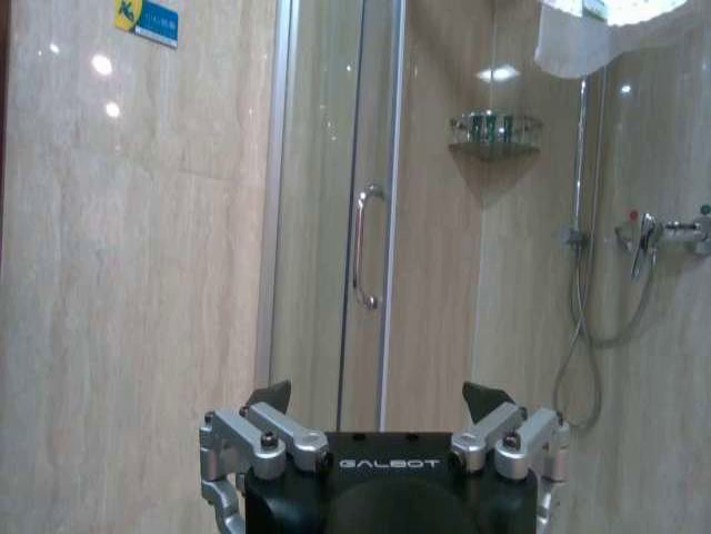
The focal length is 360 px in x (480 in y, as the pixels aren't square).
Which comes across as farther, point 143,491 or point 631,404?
point 631,404

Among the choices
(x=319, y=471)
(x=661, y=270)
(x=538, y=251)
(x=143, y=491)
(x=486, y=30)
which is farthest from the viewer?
(x=486, y=30)

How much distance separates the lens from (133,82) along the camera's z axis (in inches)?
30.81

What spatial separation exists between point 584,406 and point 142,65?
4.387ft

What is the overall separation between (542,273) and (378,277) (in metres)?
0.823

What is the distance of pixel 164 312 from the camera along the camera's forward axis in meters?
0.830

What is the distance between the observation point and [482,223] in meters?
1.406

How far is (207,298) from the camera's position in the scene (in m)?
0.877

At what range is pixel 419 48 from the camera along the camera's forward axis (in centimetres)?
121.4

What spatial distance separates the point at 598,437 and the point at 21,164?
1470 millimetres

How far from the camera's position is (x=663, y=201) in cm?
92.4

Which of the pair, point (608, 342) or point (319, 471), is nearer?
point (319, 471)

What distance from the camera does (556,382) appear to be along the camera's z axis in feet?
3.710

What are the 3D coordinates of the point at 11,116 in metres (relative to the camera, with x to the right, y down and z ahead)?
(-0.666, -0.221, 0.684)

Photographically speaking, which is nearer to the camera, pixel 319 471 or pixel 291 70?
pixel 319 471

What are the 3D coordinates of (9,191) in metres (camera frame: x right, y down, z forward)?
(-0.673, -0.114, 0.686)

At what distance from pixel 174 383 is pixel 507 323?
1066mm

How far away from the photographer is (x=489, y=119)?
127.1 cm

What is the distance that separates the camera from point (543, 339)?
3.851ft

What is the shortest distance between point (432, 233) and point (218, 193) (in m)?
0.725

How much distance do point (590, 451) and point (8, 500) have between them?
140.2 centimetres

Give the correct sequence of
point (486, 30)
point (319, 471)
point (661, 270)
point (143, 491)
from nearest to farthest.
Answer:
point (319, 471) → point (143, 491) → point (661, 270) → point (486, 30)

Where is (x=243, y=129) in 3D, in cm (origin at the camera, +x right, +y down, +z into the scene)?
(-29.5, -26.9, 90.9)
